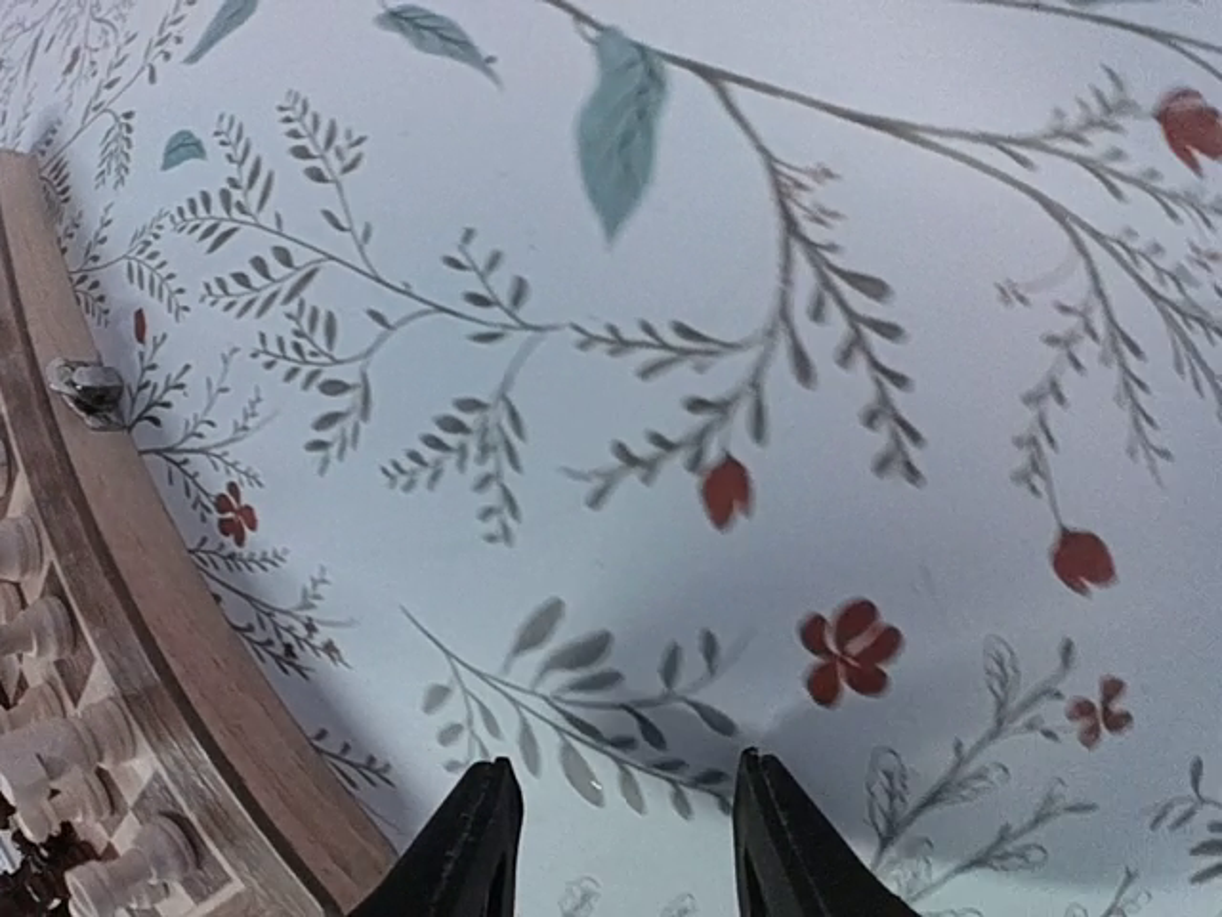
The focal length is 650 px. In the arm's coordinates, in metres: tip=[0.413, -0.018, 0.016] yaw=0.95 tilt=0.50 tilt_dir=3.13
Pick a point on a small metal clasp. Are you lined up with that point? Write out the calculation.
Small metal clasp: pixel (86, 388)
Where the gripper would land: (638, 760)
Offset right in the picture ≈ -0.143 m
Offset up in the picture ≈ 0.071 m
Picture right, in the arm's axes = (cos(yaw), sin(yaw)) = (cos(0.95), sin(0.95)) = (0.582, 0.813)
Picture up, in the arm's axes = (-sin(yaw), cos(yaw)) = (-0.813, 0.582)
Move = offset right × picture right + offset up × picture up = -0.143 × (0.582, 0.813) + 0.071 × (-0.813, 0.582) = (-0.141, -0.075) m
New position = tip + move = (0.413, -0.018) + (-0.141, -0.075) = (0.272, -0.093) m
Distance to move = √((-0.141)² + (-0.075)²) = 0.160 m
Lined up (within 0.02 m)? 0.160 ≥ 0.02, so no
